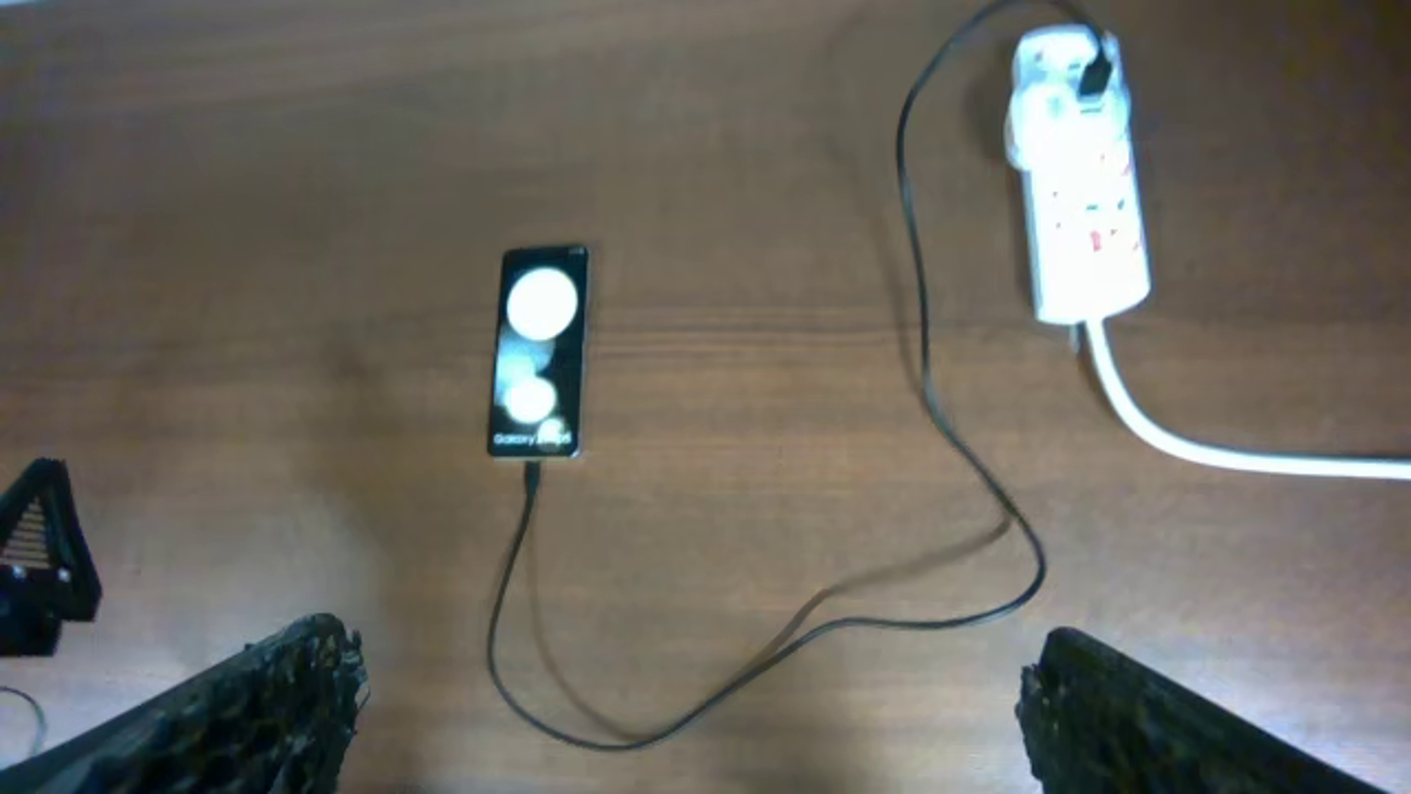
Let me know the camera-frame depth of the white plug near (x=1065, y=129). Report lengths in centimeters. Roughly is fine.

about 45 cm

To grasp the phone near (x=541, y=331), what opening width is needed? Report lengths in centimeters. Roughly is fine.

about 7 cm

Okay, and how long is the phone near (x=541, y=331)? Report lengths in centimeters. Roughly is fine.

about 16 cm

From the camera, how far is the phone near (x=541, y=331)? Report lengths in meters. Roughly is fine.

about 0.54 m

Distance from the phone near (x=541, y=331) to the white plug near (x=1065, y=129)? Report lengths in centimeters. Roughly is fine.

about 38 cm

